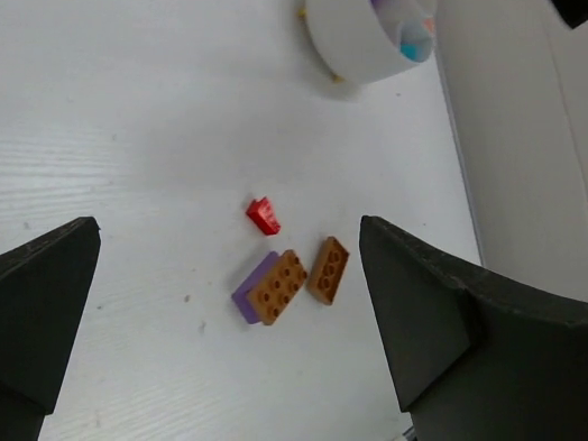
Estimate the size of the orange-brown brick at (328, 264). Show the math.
Real size ≈ 6.7 cm
Opposite edges: (317, 300), (337, 241)
Size in pixels = sqrt((337 - 317)^2 + (300 - 241)^2) = 62 px
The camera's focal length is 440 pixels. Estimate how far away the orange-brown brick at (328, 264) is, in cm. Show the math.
Distance from the camera = focal length * real size / size in pixels = 440 * 6.7 / 62 = 47.5 cm
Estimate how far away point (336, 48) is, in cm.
48.2
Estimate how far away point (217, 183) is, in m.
0.39
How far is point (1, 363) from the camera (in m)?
0.09
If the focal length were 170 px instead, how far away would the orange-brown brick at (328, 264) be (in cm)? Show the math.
Distance from the camera = focal length * real size / size in pixels = 170 * 6.7 / 62 = 18.4 cm
